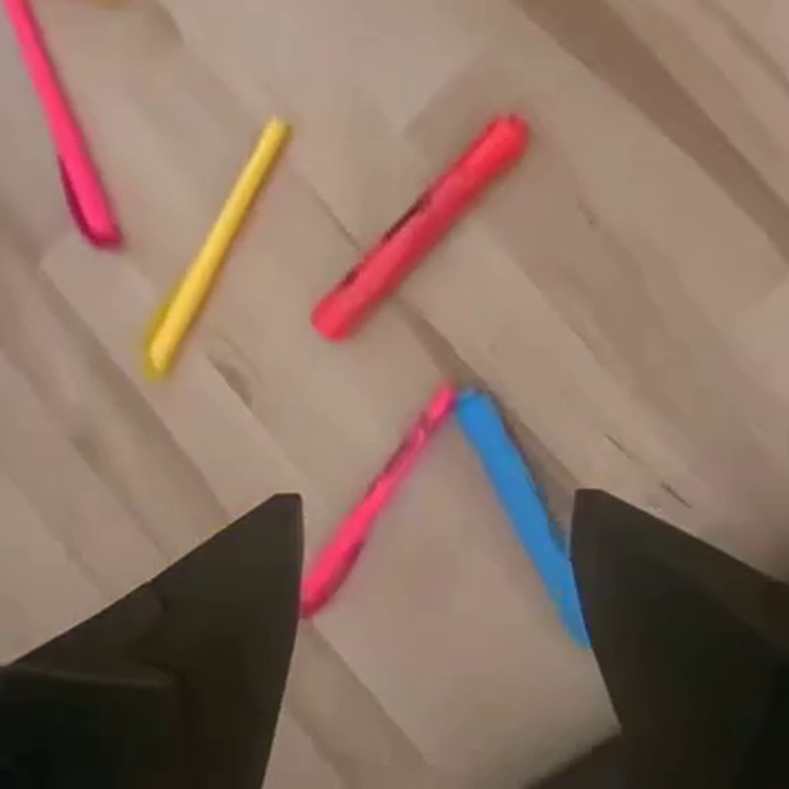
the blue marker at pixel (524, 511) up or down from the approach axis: down
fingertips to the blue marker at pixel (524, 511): 20.4 cm
